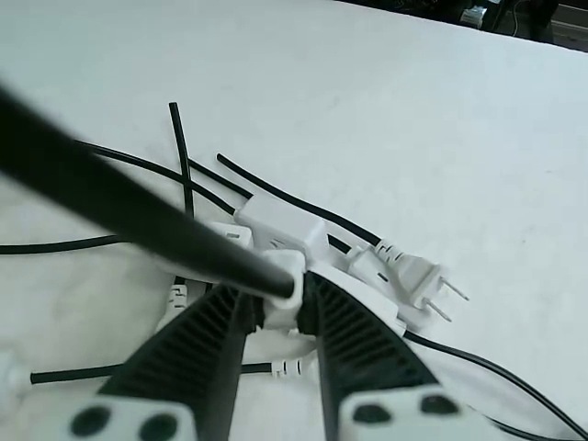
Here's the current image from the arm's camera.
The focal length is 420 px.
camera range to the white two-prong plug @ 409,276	21 cm.
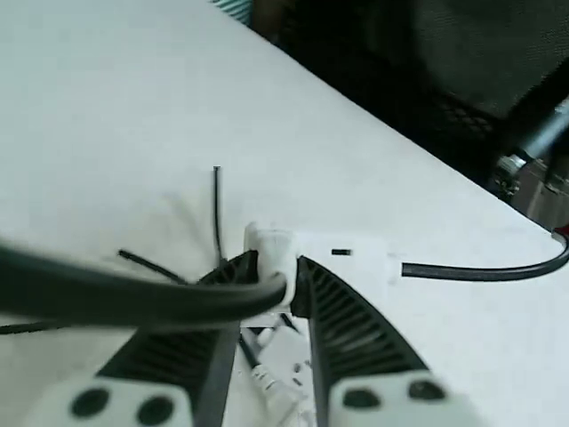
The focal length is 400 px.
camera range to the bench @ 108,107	37 cm.
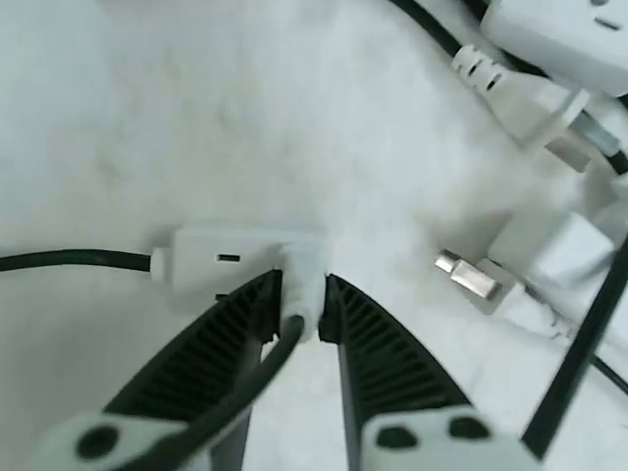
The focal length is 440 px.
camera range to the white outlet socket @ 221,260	15 cm.
